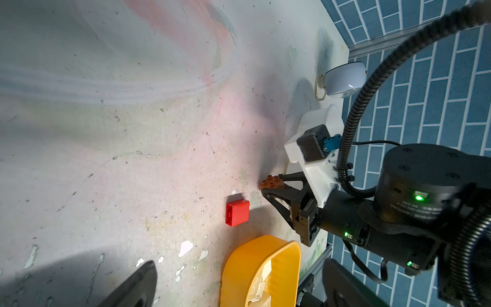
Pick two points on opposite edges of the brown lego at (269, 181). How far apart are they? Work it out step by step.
Actual size ≈ 3.8 cm
Opposite edges: (261, 182), (283, 181)
Apparent size = √((283 − 261)² + (182 − 181)²) = 22 px
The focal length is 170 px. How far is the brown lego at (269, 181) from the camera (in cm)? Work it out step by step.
Distance = focal length × actual size / apparent size = 170 × 3.8 / 22 = 29.4 cm
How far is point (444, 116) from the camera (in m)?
0.518
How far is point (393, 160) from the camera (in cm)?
15.0
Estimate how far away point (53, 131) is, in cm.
13.2
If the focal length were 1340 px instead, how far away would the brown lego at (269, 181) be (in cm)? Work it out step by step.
Distance = focal length × actual size / apparent size = 1340 × 3.8 / 22 = 231.5 cm
